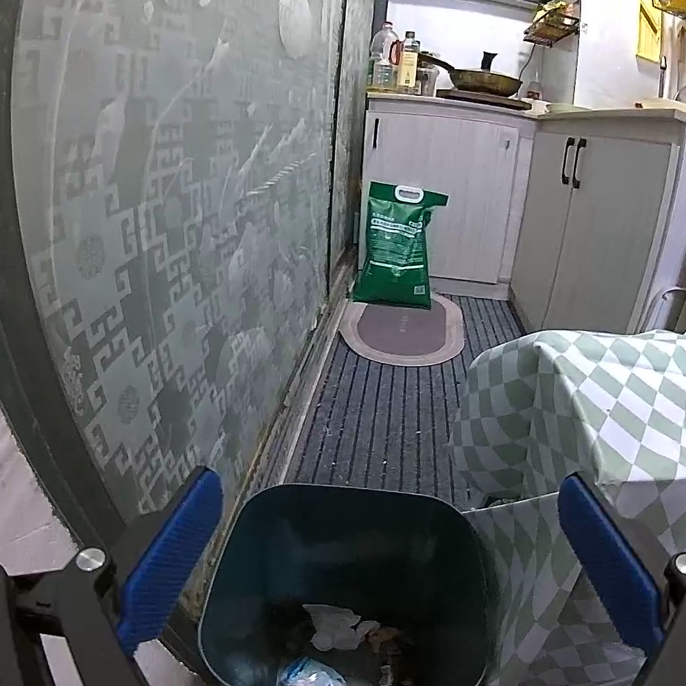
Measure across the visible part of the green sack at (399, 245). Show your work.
Physical size ≈ 41.8 cm
Opposite edges: (391, 303), (409, 187)
Size in the image = √((409 - 391)² + (303 - 187)²) = 117 px
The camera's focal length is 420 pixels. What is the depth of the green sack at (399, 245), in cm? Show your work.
Distance = focal length · physical size / size in the image = 420 · 41.8 / 117 = 150.1 cm
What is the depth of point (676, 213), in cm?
55.6
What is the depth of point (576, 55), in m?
1.115
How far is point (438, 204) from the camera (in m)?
1.410
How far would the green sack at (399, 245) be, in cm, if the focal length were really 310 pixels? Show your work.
Distance = focal length · physical size / size in the image = 310 · 41.8 / 117 = 110.8 cm
